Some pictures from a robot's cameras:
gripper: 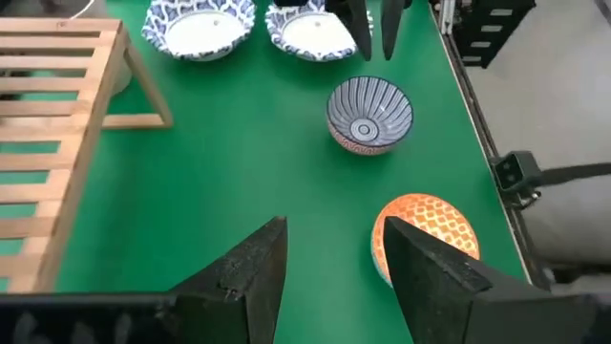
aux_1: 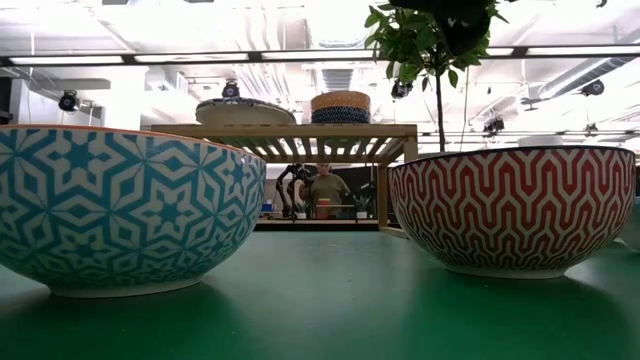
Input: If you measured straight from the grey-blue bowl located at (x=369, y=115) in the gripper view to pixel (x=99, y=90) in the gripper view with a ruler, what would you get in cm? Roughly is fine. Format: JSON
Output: {"value_cm": 34}
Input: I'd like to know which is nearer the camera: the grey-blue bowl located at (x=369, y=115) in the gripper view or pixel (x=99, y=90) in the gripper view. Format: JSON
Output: {"value": "pixel (x=99, y=90) in the gripper view"}
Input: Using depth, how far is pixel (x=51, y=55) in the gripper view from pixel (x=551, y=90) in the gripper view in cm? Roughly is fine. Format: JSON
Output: {"value_cm": 222}
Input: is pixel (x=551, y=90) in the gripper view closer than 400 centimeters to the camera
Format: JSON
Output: {"value": true}
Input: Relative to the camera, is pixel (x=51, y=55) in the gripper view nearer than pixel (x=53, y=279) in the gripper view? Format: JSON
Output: {"value": false}
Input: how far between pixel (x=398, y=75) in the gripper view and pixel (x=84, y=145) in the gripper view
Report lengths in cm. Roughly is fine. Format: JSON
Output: {"value_cm": 46}
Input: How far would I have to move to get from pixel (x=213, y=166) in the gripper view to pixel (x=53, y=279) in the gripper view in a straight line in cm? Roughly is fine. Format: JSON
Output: {"value_cm": 24}
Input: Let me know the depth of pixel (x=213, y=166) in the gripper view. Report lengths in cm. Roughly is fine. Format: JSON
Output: {"value_cm": 43}
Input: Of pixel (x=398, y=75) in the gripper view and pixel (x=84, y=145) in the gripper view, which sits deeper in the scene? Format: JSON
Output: {"value": "pixel (x=398, y=75) in the gripper view"}
